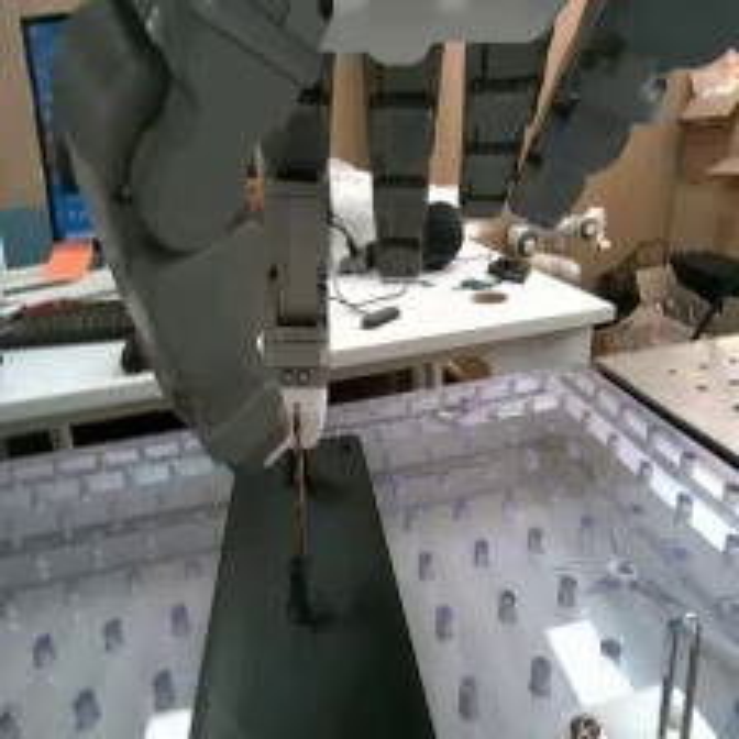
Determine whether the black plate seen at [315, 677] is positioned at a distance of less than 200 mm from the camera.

yep

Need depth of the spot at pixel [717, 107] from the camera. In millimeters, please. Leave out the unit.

2409

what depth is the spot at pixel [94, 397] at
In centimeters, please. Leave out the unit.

54.4

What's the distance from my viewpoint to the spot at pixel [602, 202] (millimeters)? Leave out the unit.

2668

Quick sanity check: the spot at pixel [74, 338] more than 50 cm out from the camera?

yep

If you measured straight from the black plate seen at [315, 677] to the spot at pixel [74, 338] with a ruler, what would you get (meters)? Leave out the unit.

0.724

